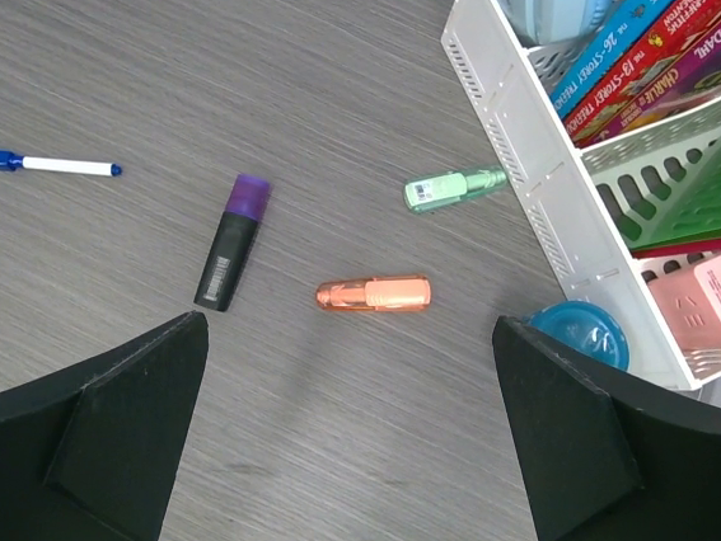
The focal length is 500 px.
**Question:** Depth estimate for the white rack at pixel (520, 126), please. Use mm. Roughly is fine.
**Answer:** 368

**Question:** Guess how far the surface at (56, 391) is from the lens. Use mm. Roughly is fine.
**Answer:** 83

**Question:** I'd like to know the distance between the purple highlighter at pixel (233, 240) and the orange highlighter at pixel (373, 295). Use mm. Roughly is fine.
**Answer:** 111

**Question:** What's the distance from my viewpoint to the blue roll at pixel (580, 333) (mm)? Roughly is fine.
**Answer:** 315

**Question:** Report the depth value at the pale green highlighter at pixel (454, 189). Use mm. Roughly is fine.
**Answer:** 393

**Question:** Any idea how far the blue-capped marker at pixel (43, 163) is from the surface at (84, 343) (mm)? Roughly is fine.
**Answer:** 144

